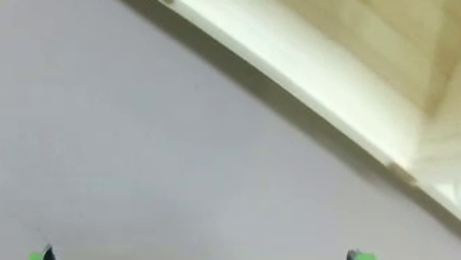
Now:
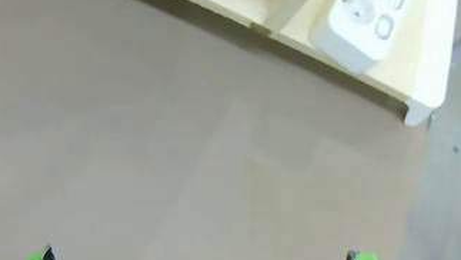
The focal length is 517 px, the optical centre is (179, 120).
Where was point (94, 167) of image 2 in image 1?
out of view
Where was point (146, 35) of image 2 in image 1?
[232, 135]
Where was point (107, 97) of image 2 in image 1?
[161, 222]
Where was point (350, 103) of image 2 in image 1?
out of view
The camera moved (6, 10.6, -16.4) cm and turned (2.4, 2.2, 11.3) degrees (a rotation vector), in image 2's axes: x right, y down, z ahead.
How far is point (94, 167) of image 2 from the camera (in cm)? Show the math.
Same point in image 1: out of view, so can't triangulate
Depth ≈ 48.2 cm
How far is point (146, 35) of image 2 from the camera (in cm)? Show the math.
Same point in image 1: (232, 135)
Lens distortion: small
Without the rotation = (232, 135) rotated by (-2.4, -2.2, -11.3) degrees = (216, 148)
Shift in y = 148 - 35 = 113 px
Pixels from centre = 148 - 120 = 28 px
Depth = (focal length × move down - pixels from centre × move ahead) / shift = (517 × 10.6 - 28 × (-16.4)) / 113 = (5480.2 - (-459.2)) / 113 = 5939.4 / 113 = 52.6 cm
